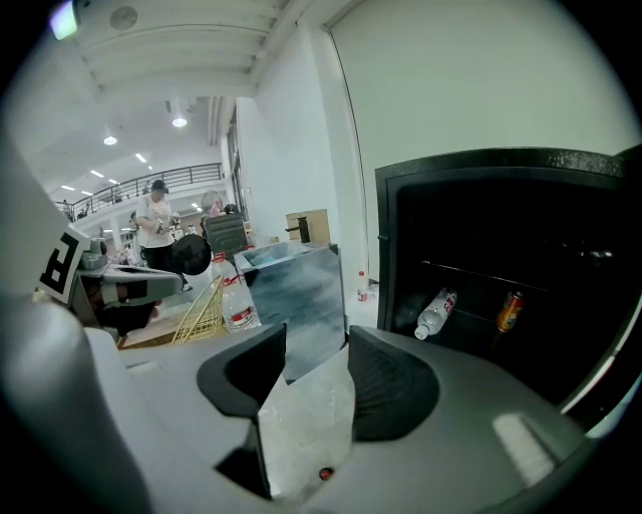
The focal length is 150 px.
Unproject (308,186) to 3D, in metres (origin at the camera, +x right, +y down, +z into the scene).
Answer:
(-0.035, -0.478, 1.052)

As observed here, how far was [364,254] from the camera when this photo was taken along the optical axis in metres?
1.053

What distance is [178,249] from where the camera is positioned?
1.689 metres

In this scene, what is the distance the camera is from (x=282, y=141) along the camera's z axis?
1176 mm

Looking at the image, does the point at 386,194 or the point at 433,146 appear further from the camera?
the point at 433,146

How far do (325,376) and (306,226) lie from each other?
1064mm

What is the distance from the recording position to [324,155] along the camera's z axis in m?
0.837

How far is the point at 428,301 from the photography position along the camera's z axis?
381 mm

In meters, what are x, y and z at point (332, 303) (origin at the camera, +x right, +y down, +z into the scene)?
(0.124, 0.333, 0.959)

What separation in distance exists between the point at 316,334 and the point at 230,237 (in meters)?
1.719

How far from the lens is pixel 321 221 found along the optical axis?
1007 mm

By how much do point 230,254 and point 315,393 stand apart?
1.858 meters

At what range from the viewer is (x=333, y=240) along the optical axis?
97.4 cm

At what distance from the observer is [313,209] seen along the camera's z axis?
1074 mm

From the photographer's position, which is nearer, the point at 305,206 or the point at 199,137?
the point at 305,206

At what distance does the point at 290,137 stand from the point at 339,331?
1.572 meters

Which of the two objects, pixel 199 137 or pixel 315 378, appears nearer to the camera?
pixel 315 378
